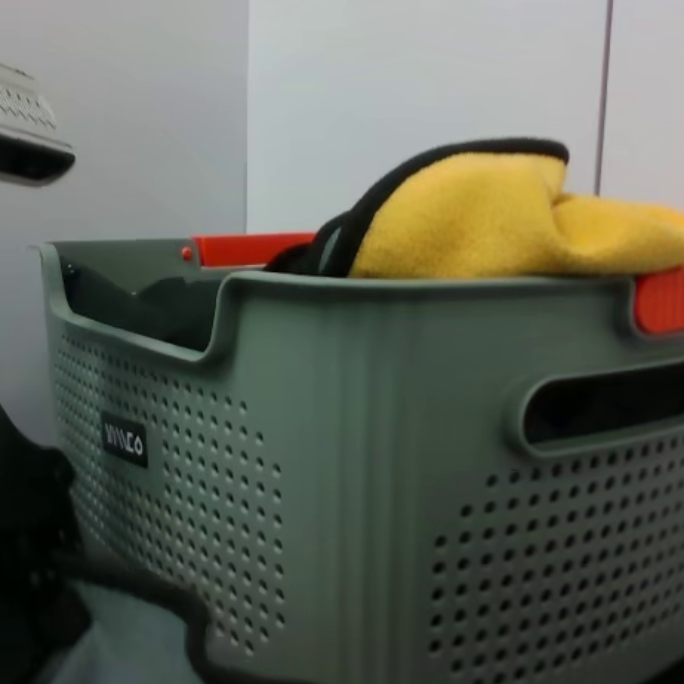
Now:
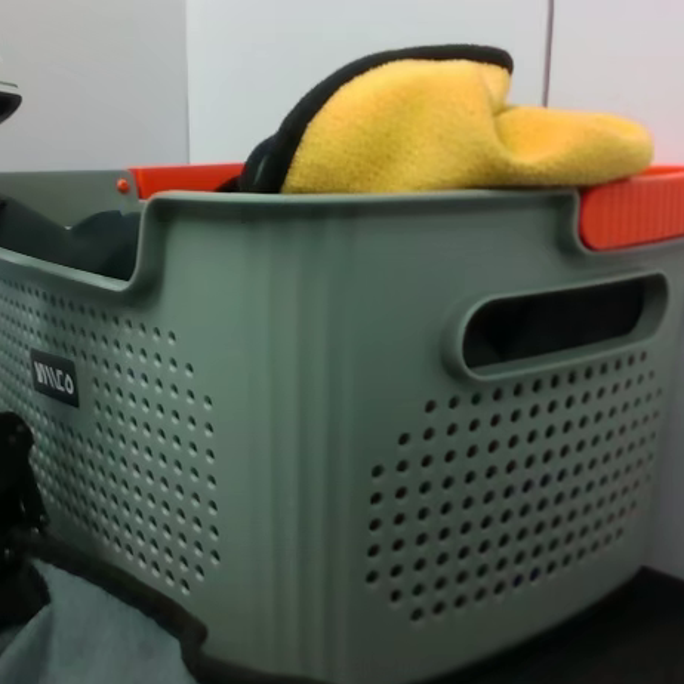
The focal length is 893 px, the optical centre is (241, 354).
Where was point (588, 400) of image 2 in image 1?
[645, 477]
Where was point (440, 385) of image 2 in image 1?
[501, 460]
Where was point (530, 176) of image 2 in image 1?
[588, 266]
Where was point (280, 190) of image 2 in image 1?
[349, 272]
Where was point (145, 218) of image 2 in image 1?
[221, 296]
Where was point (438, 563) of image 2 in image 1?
[499, 634]
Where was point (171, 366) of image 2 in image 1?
[241, 434]
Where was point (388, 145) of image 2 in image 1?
[452, 234]
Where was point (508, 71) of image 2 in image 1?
[564, 162]
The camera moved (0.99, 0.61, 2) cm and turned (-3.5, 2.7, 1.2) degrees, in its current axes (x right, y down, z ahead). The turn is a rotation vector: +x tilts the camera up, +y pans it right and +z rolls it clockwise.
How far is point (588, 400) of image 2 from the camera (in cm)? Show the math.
In image 1: (645, 477)
Lens distortion: small
With the camera's turn undone = (645, 477) rotated by (3.5, -2.7, -1.2) degrees = (595, 412)
Disparity in y = 412 - 400 = 12 px
Pixels from centre = 412 - 354 = 58 px
Depth = (focal length · move down - pixels from centre · move ahead) / disparity = (893 · 0.61 - 58 · 2) / 12 = (544.73 - 116) / 12 = 428.73 / 12 = 35.7 cm
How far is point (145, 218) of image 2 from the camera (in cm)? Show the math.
In image 1: (221, 296)
Lens distortion: small
With the camera's turn undone = (221, 296) rotated by (3.5, -2.7, -1.2) degrees = (177, 242)
Disparity in x = 177 - 145 = 32 px
Pixels from centre = 177 - 241 = -64 px
Depth = (focal length · move right - pixels from centre · move ahead) / disparity = (893 · 0.99 - (-64) · 2) / 32 = (884.07 - (-128)) / 32 = 1012.07 / 32 = 31.6 cm
